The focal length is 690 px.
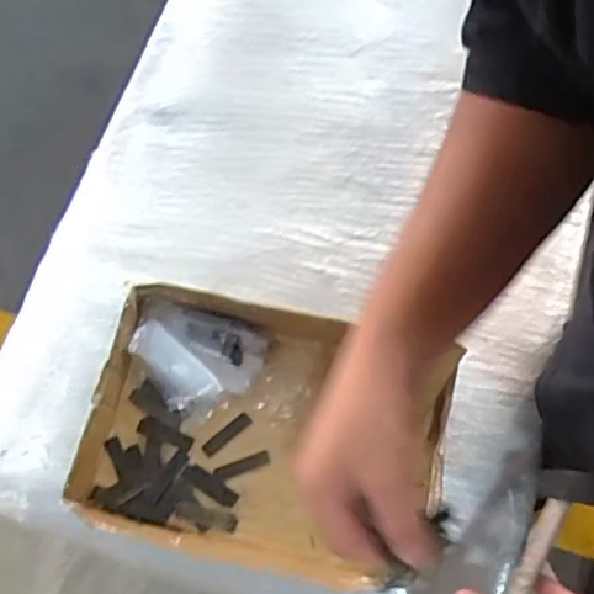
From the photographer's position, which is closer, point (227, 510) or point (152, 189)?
point (227, 510)

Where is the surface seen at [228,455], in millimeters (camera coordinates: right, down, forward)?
(-69, 162, 700)

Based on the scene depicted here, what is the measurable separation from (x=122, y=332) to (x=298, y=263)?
0.20m

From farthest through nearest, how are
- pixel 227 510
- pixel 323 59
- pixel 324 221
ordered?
pixel 323 59 → pixel 324 221 → pixel 227 510

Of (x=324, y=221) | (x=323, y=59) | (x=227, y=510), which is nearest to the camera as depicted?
(x=227, y=510)

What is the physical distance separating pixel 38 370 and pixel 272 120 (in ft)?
1.31

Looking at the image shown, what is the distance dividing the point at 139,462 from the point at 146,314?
15.1 cm

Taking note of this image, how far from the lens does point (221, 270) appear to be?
0.78 meters

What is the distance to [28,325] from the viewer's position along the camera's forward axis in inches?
32.18

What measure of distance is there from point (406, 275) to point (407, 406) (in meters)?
0.08

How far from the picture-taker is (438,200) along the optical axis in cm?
41.5

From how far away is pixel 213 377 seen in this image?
2.297 ft

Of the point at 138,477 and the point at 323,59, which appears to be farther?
the point at 323,59

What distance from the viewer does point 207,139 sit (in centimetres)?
86.2

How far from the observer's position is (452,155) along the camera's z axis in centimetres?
41.7

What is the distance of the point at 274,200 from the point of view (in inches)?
32.23

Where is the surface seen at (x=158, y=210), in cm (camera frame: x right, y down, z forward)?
(-16.0, -10.0, 82.9)

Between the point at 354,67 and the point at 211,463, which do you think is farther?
the point at 354,67

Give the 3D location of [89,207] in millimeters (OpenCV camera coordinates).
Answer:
(-243, -104, 848)

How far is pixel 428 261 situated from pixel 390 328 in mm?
47

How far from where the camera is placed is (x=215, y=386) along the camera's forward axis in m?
0.69

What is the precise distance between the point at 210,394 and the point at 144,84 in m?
0.45

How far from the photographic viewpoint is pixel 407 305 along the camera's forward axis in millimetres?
413
